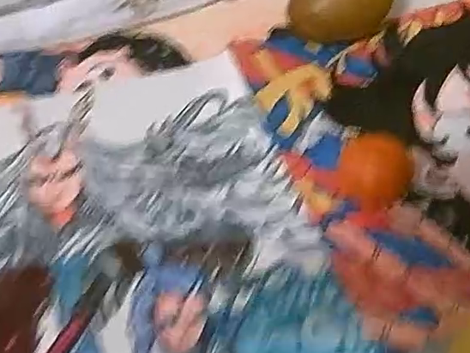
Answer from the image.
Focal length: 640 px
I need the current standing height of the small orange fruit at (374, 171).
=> 1.0 inches.
